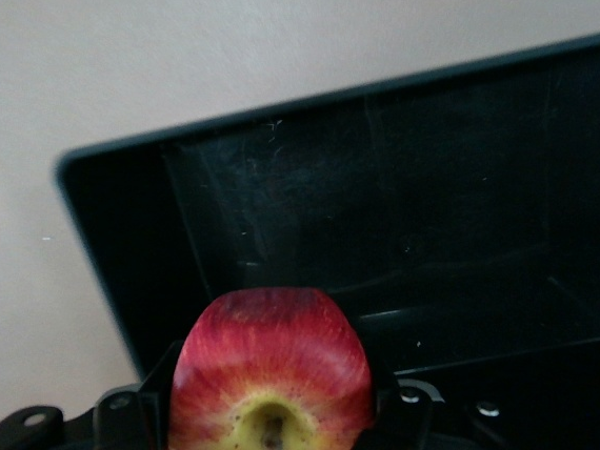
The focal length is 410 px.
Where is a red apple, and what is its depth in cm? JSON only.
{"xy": [268, 362], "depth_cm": 12.8}
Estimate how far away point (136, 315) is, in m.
0.210
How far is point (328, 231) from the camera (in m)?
0.289
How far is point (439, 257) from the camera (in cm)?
29.4
